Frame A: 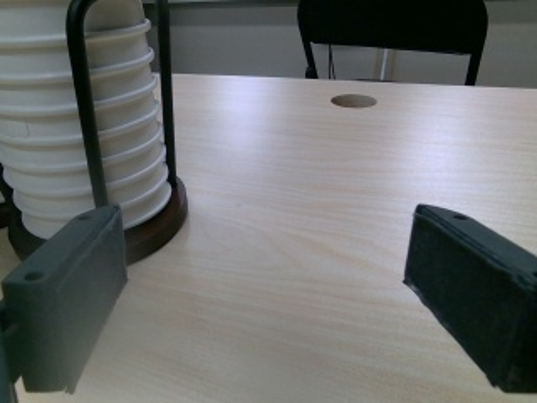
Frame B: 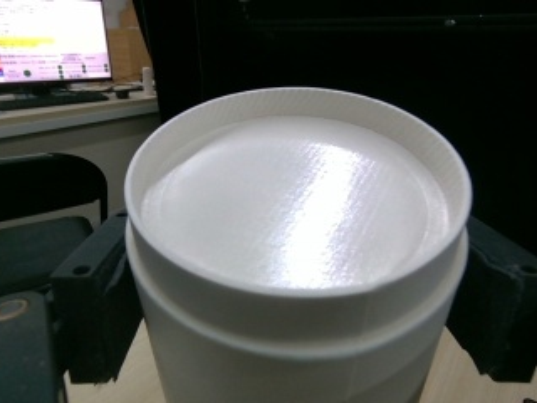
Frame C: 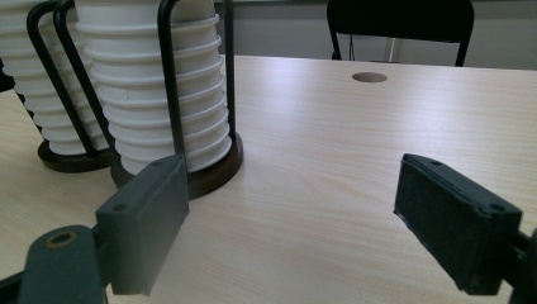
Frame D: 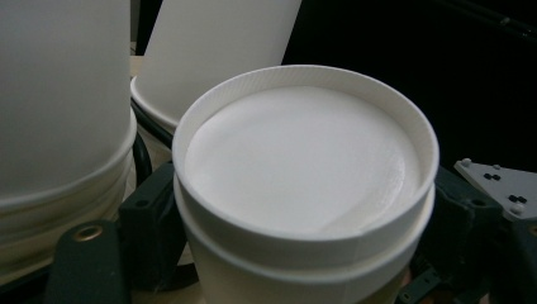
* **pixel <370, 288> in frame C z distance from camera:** 0.136 metres.
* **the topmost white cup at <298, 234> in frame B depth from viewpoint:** 0.075 metres.
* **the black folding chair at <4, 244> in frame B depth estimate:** 1.054 metres.
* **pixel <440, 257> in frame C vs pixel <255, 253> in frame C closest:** Pixel <440, 257> in frame C.
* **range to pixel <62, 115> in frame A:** 0.151 metres.
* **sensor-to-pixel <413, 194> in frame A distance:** 0.251 metres.
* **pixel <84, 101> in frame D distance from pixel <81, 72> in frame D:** 0.008 metres.
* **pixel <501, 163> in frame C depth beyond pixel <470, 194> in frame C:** 0.143 metres.
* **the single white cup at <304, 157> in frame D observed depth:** 0.077 metres.
